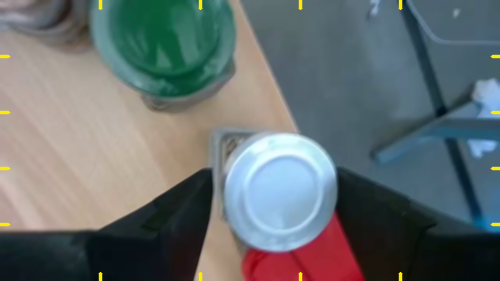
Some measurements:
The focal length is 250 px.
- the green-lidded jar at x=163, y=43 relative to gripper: left: 1.5 in, up: 2.2 in, back: 0.4 in
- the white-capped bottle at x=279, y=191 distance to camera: 3.8 in
